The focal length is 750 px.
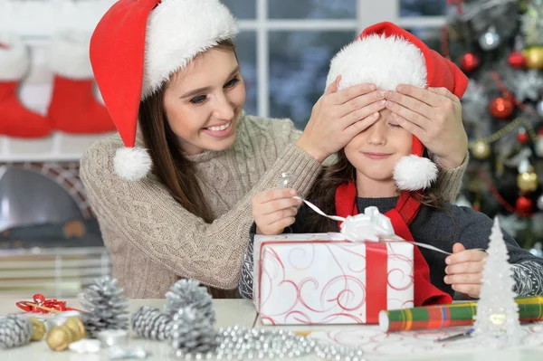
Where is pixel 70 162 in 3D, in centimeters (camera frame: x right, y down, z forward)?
(-97, -9, 358)

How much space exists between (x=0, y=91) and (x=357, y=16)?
1748 millimetres

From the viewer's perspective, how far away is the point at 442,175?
158 centimetres

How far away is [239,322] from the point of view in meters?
1.24

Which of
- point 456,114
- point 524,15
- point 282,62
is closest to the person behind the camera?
point 456,114

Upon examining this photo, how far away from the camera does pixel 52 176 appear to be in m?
3.59

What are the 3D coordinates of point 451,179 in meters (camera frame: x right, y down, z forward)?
(0.38, 0.00, 1.58)

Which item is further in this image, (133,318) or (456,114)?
(456,114)

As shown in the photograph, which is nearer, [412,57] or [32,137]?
[412,57]

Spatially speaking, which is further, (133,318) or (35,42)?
(35,42)

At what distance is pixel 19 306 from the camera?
4.47ft

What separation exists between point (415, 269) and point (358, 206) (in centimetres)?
27

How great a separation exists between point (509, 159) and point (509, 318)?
2.24 meters

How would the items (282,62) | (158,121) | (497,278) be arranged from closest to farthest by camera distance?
(497,278) < (158,121) < (282,62)

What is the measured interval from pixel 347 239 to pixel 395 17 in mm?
2704

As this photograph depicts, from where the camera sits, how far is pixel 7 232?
139 inches

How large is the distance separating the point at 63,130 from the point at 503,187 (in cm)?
201

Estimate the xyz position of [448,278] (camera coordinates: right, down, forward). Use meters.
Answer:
(0.29, 0.16, 1.24)

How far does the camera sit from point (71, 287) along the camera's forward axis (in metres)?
3.58

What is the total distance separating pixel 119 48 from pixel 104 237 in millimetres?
593

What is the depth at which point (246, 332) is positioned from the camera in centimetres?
109

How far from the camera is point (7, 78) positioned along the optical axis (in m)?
3.37

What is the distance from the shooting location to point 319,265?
46.3 inches
